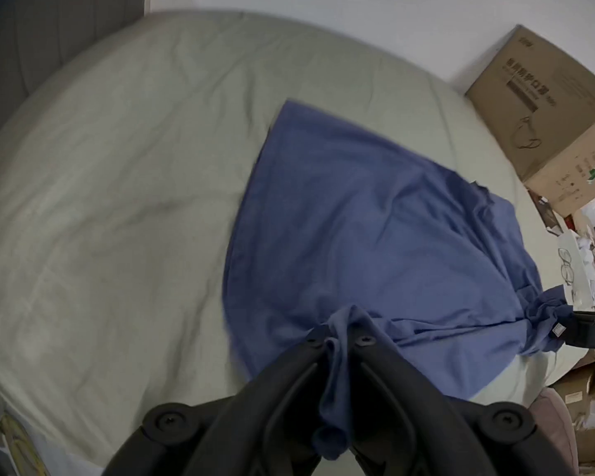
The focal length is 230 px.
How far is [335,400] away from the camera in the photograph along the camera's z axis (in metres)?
0.082

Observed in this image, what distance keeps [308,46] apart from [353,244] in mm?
596

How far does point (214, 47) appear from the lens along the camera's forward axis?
40.2 cm

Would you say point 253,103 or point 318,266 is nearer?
point 318,266

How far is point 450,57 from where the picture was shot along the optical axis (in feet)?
2.197

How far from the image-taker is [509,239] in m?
0.310

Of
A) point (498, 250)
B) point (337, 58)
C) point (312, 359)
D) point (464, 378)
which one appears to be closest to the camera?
point (312, 359)

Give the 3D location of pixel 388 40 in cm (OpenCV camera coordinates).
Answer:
(33.2, -81.3, 68.2)

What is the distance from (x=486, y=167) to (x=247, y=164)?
584 mm

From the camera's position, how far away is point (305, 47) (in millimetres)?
495

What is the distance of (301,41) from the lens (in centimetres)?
51.6

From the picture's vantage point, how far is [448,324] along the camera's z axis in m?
0.215

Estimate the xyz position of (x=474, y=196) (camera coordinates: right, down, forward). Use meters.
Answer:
(0.292, -0.069, 0.312)

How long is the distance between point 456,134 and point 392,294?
518mm

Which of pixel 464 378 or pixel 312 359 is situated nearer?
pixel 312 359

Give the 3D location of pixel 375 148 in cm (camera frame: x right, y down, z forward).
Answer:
(11.6, -13.7, 32.6)

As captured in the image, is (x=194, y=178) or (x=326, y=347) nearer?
(x=326, y=347)

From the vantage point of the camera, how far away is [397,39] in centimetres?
67.0

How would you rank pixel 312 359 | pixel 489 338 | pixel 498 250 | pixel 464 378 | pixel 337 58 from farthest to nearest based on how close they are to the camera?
pixel 337 58 → pixel 498 250 → pixel 489 338 → pixel 464 378 → pixel 312 359

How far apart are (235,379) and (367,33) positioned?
1.107 metres

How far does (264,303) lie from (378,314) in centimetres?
10.9

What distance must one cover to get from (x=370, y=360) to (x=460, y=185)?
37.6cm

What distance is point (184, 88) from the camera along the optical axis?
1.019 feet
